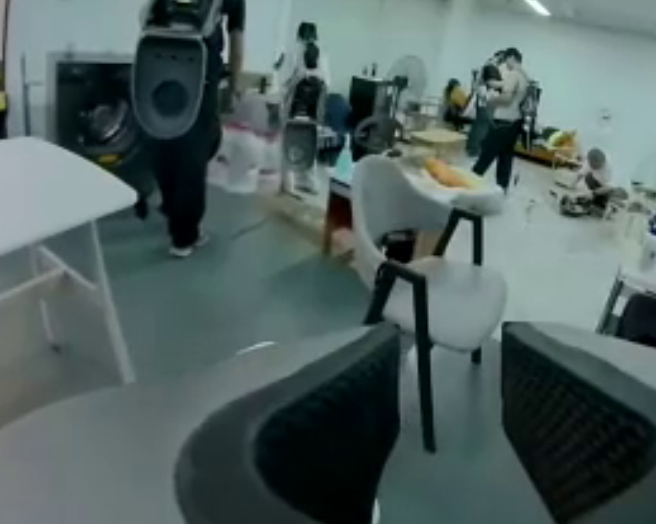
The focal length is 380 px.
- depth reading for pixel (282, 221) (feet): 8.2
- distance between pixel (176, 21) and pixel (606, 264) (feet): 11.6
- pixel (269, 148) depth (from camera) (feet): 9.7
